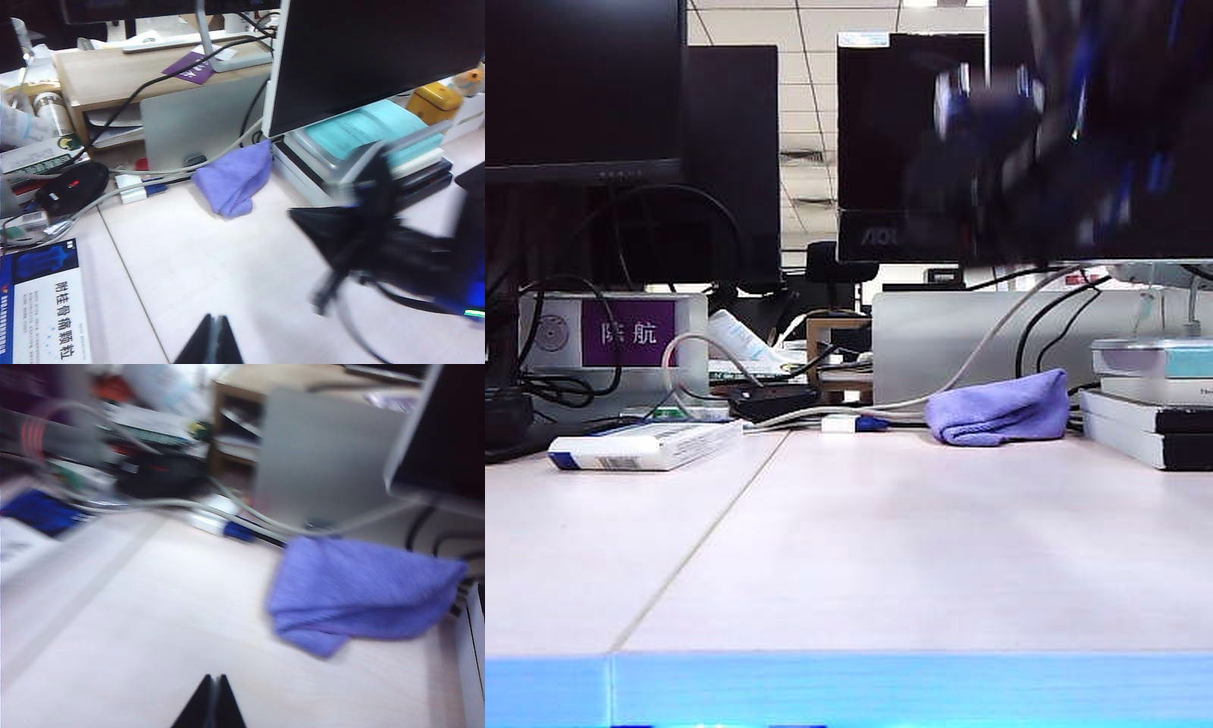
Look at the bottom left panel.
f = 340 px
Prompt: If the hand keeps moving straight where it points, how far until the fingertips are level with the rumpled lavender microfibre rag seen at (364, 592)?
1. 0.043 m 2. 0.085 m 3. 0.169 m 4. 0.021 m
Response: 3. 0.169 m

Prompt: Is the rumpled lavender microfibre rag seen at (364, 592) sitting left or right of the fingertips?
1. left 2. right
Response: 2. right

